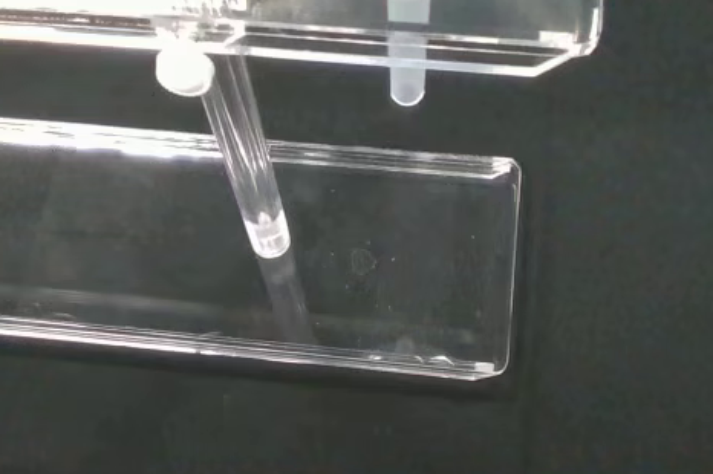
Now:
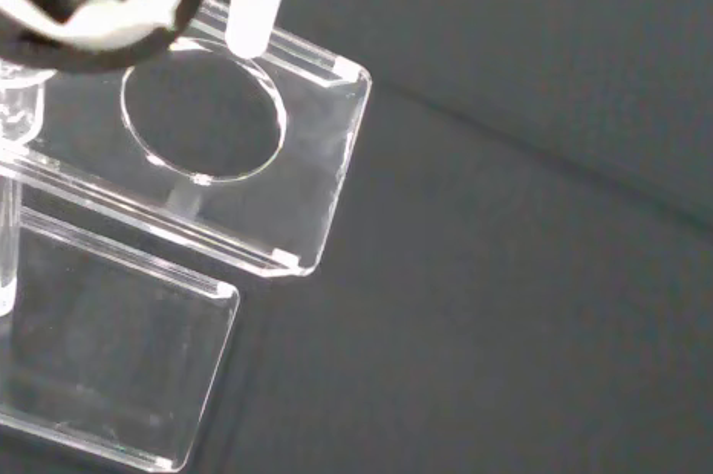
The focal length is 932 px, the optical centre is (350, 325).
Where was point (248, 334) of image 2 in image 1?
[540, 207]
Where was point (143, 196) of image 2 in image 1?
[367, 20]
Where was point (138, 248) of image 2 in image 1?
[397, 147]
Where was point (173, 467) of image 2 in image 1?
[496, 369]
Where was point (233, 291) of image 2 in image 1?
[511, 164]
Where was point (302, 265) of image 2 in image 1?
[580, 41]
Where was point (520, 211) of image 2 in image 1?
out of view
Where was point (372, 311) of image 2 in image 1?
[681, 142]
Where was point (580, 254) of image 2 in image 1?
out of view
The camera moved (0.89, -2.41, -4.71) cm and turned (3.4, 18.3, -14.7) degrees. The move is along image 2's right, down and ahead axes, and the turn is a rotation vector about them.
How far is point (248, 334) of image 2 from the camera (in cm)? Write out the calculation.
In image 1: (540, 207)
Lens distortion: small
Corrected for the turn = (540, 207) rotated by (-3.4, -18.3, 14.7) degrees = (258, 277)
Disparity in y = 277 - 334 = -57 px
Pixels from centre = 277 - 325 = -48 px
Depth = (focal length · move down - pixels from centre · move ahead) / disparity = (932 · (-2.41) - (-48) · (-4.71)) / (-57) = (-2246.12 - 226.08) / (-57) = -2472.2 / (-57) = 43.4 cm
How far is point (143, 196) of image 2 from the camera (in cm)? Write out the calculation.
In image 1: (367, 20)
Lens distortion: small
Corrected for the turn = (367, 20) rotated by (-3.4, -18.3, 14.7) degrees = (140, 47)
Disparity in y = 47 - 196 = -149 px
Pixels from centre = 47 - 325 = -278 px
Depth = (focal length · move down - pixels from centre · move ahead) / disparity = (932 · (-2.41) - (-278) · (-4.71)) / (-149) = (-2246.12 - 1309.38) / (-149) = -3555.5 / (-149) = 23.9 cm
